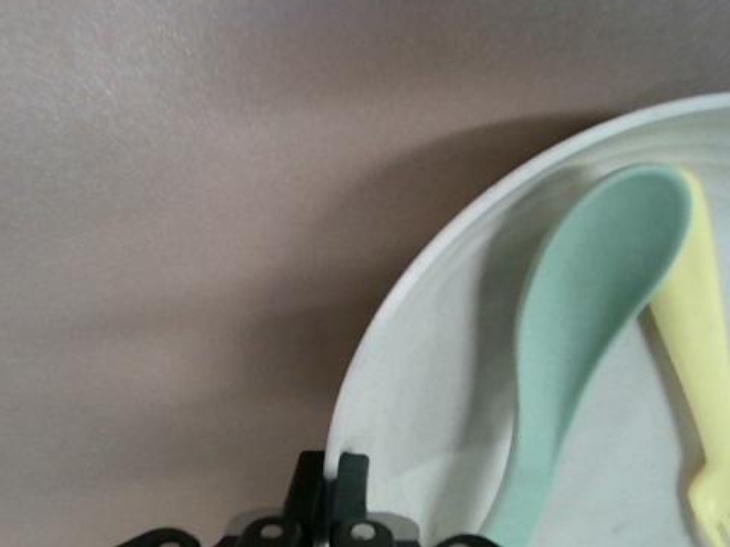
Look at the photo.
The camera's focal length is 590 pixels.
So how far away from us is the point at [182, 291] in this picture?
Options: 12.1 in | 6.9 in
6.9 in
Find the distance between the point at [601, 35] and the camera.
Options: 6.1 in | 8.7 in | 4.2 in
6.1 in
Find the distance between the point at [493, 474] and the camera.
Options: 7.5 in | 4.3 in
7.5 in
